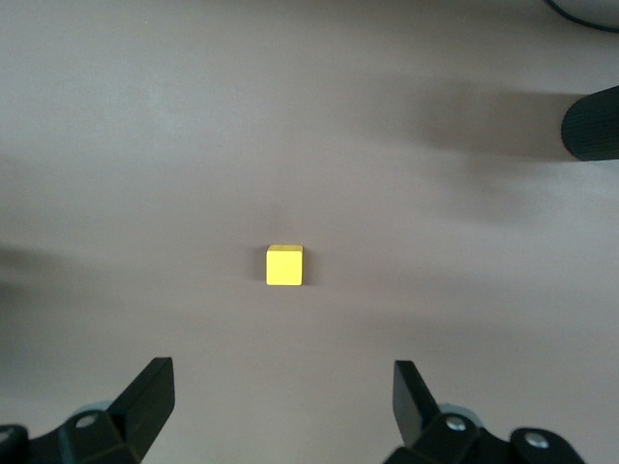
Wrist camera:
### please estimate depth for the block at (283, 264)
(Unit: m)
0.524 m.

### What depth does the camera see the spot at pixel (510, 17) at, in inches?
20.5 in.

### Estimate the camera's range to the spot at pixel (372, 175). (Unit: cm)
55.4 cm.

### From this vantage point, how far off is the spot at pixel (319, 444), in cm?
62.1 cm.

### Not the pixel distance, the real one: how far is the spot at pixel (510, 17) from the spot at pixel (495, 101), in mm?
114 mm.

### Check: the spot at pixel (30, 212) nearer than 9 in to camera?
No.

